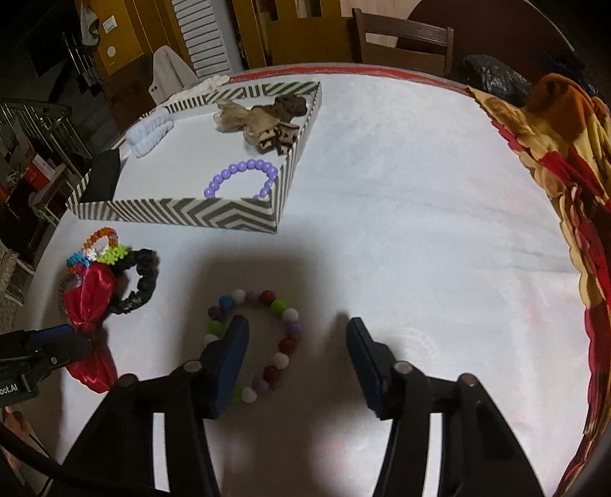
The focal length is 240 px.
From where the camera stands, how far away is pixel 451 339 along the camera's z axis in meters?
0.12

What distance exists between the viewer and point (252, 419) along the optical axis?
0.359 ft

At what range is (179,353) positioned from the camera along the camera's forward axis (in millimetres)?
132

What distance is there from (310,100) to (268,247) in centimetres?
22.8

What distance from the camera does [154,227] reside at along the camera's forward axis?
190mm

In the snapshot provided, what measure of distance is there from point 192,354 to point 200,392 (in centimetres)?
7.3

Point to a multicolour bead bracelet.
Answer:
(283, 344)

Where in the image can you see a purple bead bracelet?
[241,176]

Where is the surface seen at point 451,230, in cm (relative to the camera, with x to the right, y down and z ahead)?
(12.2, -2.4, 15.2)

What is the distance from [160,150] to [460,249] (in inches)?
14.64

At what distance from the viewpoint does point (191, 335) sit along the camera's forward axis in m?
0.14

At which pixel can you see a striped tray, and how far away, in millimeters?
(183, 214), 166 millimeters

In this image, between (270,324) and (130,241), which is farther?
(130,241)

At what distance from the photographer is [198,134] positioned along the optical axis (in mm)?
267

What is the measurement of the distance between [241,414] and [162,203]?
15.7 cm

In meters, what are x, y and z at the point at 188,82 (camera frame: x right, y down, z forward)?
(-0.453, -0.763, 0.701)

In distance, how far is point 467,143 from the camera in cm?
20.7

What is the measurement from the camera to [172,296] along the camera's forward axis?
0.502ft

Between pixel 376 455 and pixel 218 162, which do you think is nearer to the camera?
pixel 376 455
